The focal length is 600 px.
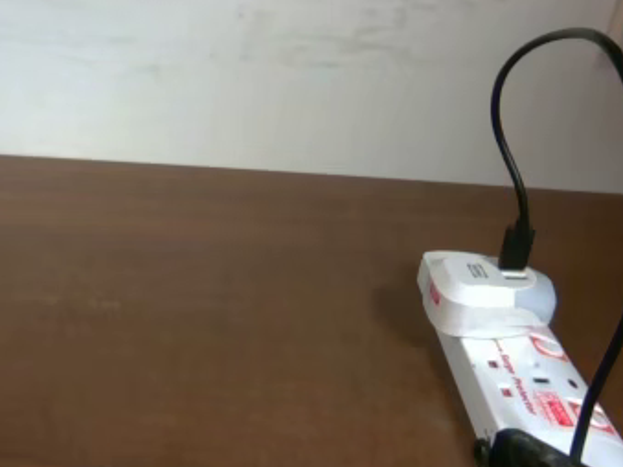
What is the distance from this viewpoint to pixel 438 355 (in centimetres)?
40.1

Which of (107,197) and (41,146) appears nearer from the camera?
(107,197)

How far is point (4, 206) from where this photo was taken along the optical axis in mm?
493

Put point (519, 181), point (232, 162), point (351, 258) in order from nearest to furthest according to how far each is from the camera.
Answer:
point (519, 181) → point (351, 258) → point (232, 162)

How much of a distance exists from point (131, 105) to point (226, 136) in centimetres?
10.2

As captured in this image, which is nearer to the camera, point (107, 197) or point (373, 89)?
point (107, 197)

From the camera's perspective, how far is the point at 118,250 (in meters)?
0.455

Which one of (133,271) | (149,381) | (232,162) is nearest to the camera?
(149,381)

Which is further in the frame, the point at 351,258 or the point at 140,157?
the point at 140,157

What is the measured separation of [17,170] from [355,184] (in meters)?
0.343

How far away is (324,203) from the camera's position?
1.902 feet

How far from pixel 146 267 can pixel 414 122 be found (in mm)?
318

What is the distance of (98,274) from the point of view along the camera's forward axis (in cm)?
42.3

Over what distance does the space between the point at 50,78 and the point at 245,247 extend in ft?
0.891

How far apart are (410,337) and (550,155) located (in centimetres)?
33.1

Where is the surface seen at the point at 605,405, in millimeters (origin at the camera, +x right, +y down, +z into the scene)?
(169, 101, 383)

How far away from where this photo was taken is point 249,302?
0.421 m

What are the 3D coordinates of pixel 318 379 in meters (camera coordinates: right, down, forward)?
(0.003, 0.087, 0.363)

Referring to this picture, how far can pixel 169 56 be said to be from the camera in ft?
1.841

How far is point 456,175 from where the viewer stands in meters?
0.655

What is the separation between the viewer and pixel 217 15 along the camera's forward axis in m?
0.547

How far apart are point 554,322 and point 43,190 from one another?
0.439 metres

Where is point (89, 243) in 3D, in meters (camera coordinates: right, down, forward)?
(-0.179, 0.008, 0.460)
